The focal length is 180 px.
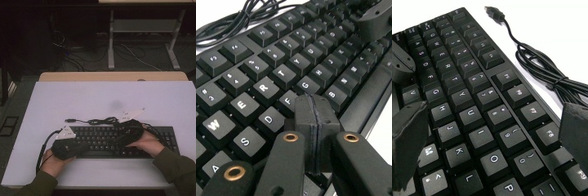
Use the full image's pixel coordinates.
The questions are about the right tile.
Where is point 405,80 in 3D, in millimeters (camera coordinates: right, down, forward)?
(-73, -15, 148)

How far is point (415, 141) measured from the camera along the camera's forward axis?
0.228ft

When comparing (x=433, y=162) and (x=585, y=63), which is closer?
(x=433, y=162)

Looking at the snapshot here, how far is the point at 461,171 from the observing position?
0.111m

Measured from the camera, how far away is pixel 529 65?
0.568 ft

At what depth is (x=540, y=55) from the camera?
17.4 centimetres

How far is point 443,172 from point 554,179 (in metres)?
0.067

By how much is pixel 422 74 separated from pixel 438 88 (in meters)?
0.026

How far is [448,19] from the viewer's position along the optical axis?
0.708 ft

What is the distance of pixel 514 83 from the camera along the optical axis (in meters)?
0.147

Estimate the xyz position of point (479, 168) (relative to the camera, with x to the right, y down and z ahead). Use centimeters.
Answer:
(-0.7, 4.5, 11.3)

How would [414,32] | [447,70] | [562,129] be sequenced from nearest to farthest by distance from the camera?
[562,129]
[447,70]
[414,32]

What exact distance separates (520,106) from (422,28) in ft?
0.506

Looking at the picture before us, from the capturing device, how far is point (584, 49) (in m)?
0.193

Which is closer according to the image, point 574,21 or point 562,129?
point 562,129

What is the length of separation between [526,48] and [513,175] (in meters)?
0.123

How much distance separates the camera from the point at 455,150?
0.386ft
